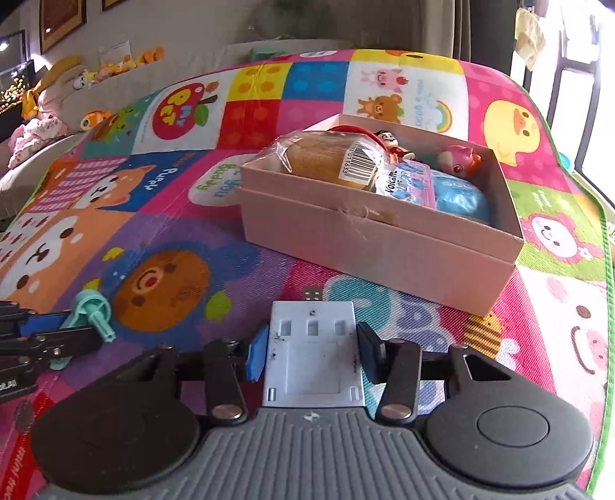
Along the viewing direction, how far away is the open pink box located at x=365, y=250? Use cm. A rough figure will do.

19cm

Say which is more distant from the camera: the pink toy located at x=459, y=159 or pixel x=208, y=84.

pixel x=208, y=84

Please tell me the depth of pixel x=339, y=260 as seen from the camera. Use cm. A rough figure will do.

20cm

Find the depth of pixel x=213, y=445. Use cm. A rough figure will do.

4cm

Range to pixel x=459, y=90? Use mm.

360mm

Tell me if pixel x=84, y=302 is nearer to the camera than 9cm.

no

